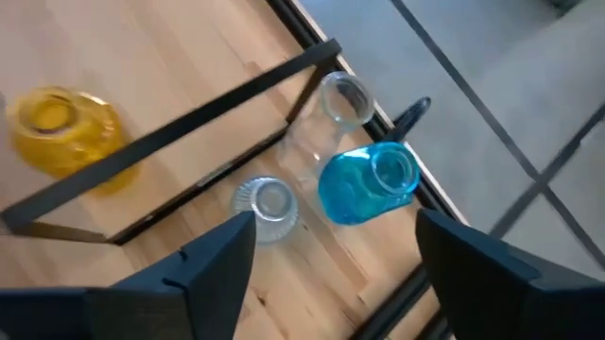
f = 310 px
Operator: How far ahead along the tool axis is the blue vase located at column 368, row 184 from the TCP? Round it.
Robot: 6 inches
